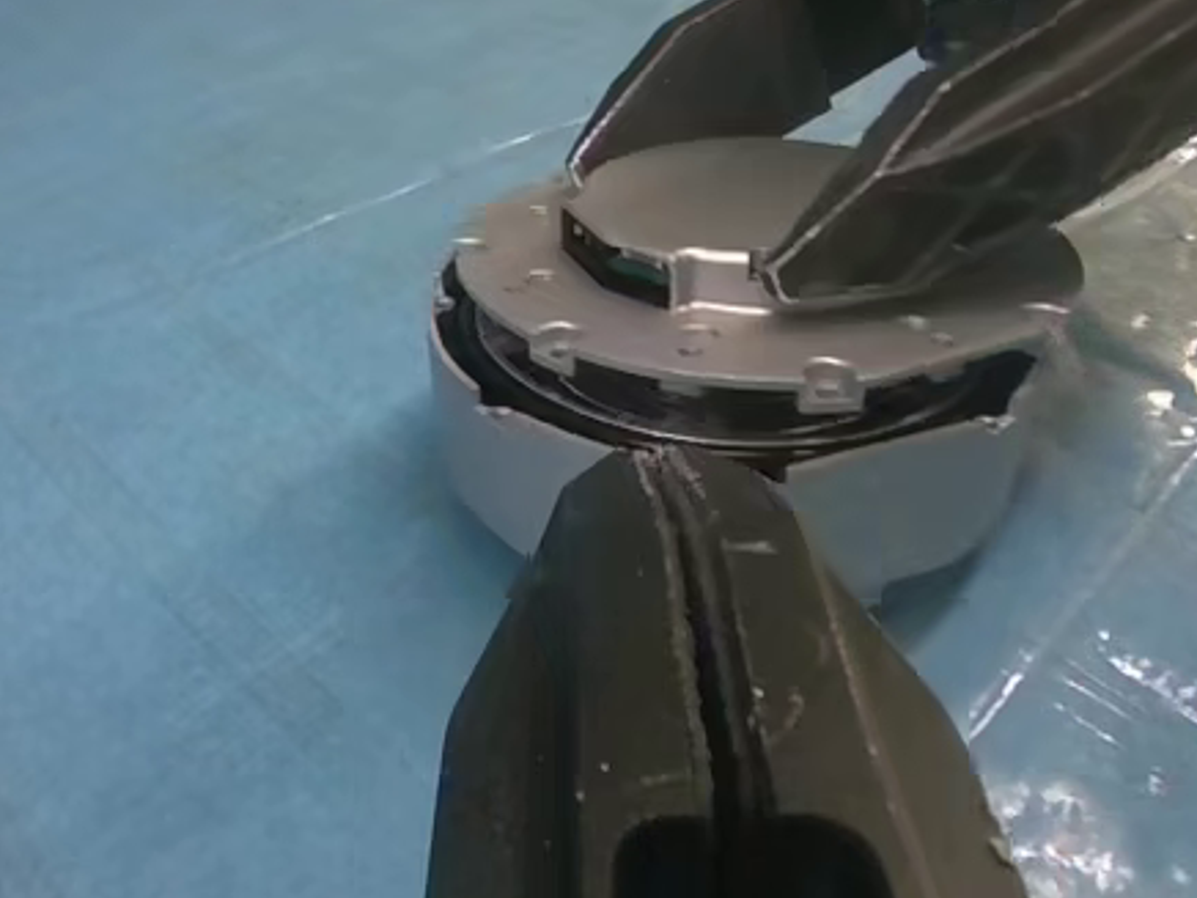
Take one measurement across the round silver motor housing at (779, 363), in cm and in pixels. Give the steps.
Actual span ≈ 8.5 cm
Edge pixels: (433, 314), (1034, 399)
Span in pixels = √((1034 - 433)² + (399 - 314)²) = 607 px
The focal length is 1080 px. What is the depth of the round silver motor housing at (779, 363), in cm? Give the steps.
Depth = focal length · actual span / span in pixels = 1080 · 8.5 / 607 = 15.1 cm
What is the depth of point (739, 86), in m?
0.187
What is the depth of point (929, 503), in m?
0.144
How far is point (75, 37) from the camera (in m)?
0.366
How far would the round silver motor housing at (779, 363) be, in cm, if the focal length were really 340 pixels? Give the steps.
Depth = focal length · actual span / span in pixels = 340 · 8.5 / 607 = 4.8 cm
